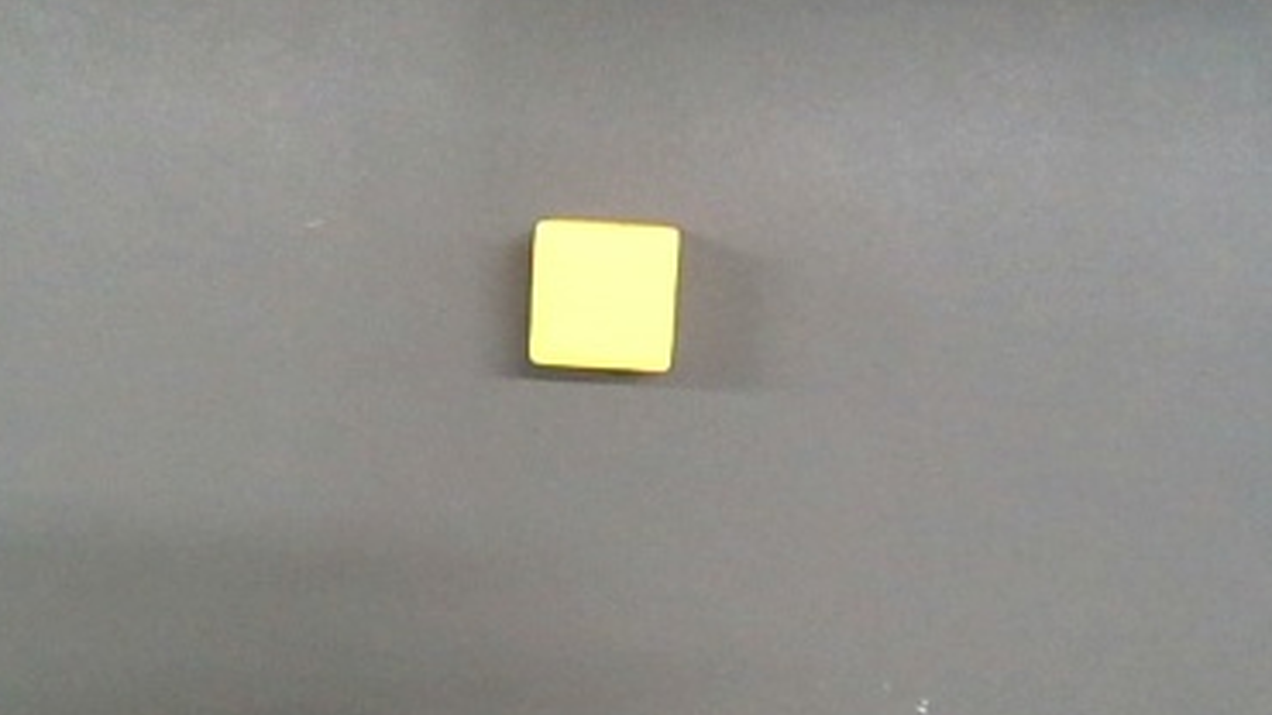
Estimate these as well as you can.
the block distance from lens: 475mm
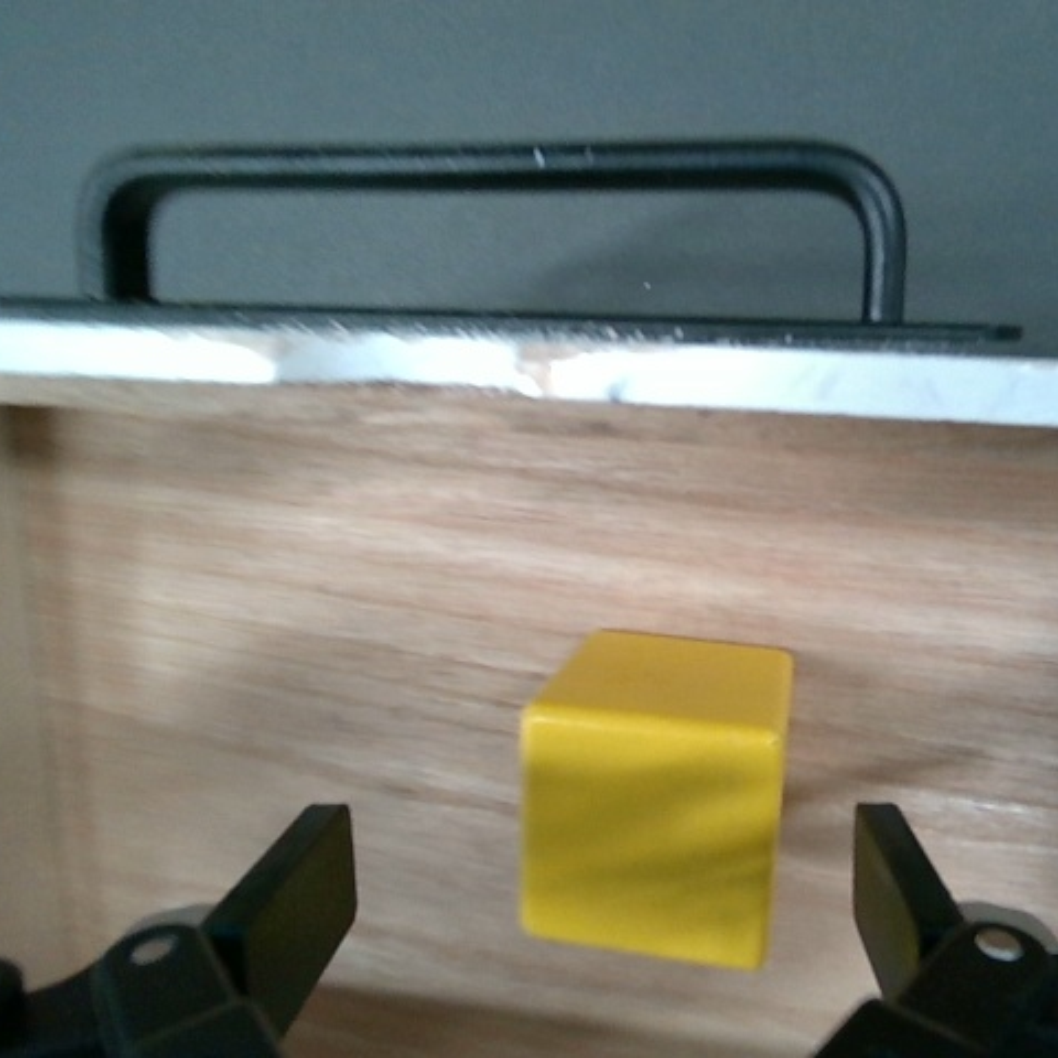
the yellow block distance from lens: 150mm
